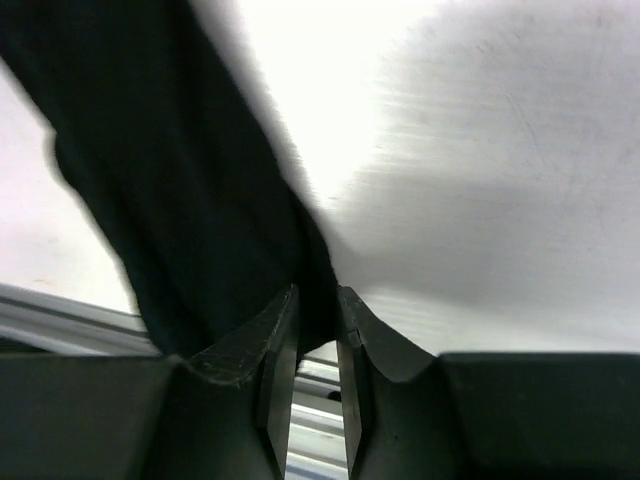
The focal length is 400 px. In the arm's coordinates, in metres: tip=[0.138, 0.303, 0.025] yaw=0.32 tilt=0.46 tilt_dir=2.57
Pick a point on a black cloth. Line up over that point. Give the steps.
Black cloth: pixel (163, 149)
Going straight down, the gripper lands at: (327, 255)
Gap right in the picture ≈ -0.071 m
Gap up in the picture ≈ 0.040 m
Picture right, in the arm's axes = (cos(yaw), sin(yaw)) = (cos(0.32), sin(0.32)) = (0.949, 0.315)
Picture up, in the arm's axes = (-sin(yaw), cos(yaw)) = (-0.315, 0.949)
Move = gap right * picture right + gap up * picture up = -0.071 * (0.949, 0.315) + 0.040 * (-0.315, 0.949) = (-0.080, 0.016) m
Target = tip + move = (0.138, 0.303) + (-0.080, 0.016) = (0.058, 0.319) m
Length of the move = sqrt((-0.080)^2 + 0.016^2) = 0.082 m
Lined up before the move (within 0.02 m)? 0.082 >= 0.02, so no
